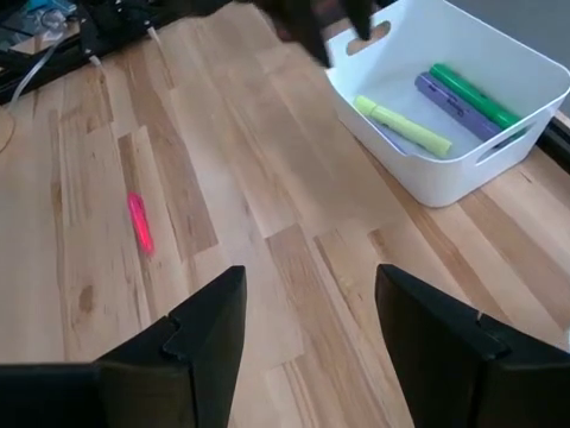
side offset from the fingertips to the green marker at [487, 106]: right 19.1 cm
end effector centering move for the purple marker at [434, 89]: right 15.4 cm, up 3.6 cm
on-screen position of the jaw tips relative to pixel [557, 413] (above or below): above
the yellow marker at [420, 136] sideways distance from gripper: right 13.0 cm
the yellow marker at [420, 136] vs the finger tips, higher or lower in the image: higher
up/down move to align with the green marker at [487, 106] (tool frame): up 2.3 cm
